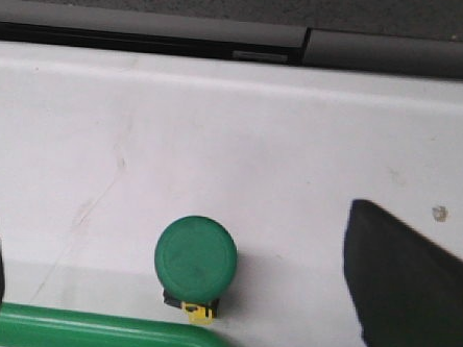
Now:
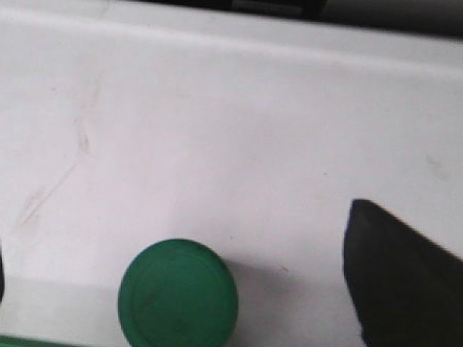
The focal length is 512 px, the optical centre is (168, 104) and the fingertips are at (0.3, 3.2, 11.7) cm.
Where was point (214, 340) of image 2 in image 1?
[222, 280]
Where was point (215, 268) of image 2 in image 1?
[221, 233]
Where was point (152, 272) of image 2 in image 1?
[177, 237]
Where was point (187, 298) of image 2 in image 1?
[202, 254]
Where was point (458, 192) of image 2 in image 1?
[413, 194]
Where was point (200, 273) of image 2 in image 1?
[211, 236]
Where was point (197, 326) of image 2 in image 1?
[209, 271]
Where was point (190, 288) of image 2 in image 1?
[203, 247]
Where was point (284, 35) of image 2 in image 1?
[273, 77]
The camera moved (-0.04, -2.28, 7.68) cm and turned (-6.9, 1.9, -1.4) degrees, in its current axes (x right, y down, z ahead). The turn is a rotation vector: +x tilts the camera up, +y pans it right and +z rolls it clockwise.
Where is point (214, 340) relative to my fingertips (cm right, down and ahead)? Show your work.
Same point in image 1: (222, 280)
Lens distortion: small
With the camera's turn undone = (222, 280) rotated by (6.9, -1.9, 1.4) degrees = (200, 214)
Shift in y = 214 − 340 = -126 px
Pixels from centre = 214 − 104 = 110 px
Depth = (focal length × move down − pixels from centre × move ahead) / shift = (512 × (-2.28) − 110 × 7.68) / (-126) = (-1167.36 − 844.8) / (-126) = -2012.16 / (-126) = 16.0 cm
Right of the camera = (x − centre x) × depth / focal length = (214 − 168) × 16.0 / 512 = 1.4 cm
Down from the camera = (y − centre y) × depth / focal length = (340 − 104) × 16.0 / 512 = 7.4 cm
Offset = (right, down, depth) − fingertips = (1.4, 7.4, 16.0) − (0.3, 3.2, 11.7) = (1.1, 4.2, 4.3) cm
Between the fingers? no
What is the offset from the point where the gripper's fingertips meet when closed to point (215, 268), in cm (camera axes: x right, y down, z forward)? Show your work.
Same point in image 1: (221, 233)
Lens distortion: small
With the camera's turn undone = (221, 233) rotated by (6.9, -1.9, 1.4) degrees = (201, 170)
Shift in y = 170 − 268 = -98 px
Pixels from centre = 170 − 104 = 66 px
Depth = (focal length × move down − pixels from centre × move ahead) / shift = (512 × (-2.28) − 66 × 7.68) / (-98) = (-1167.36 − 506.88) / (-98) = -1674.24 / (-98) = 17.1 cm
Right of the camera = (x − centre x) × depth / focal length = (215 − 168) × 17.1 / 512 = 1.6 cm
Down from the camera = (y − centre y) × depth / focal length = (268 − 104) × 17.1 / 512 = 5.5 cm
Offset = (right, down, depth) − fingertips = (1.6, 5.5, 17.1) − (0.3, 3.2, 11.7) = (1.3, 2.3, 5.4) cm
Between the fingers? no
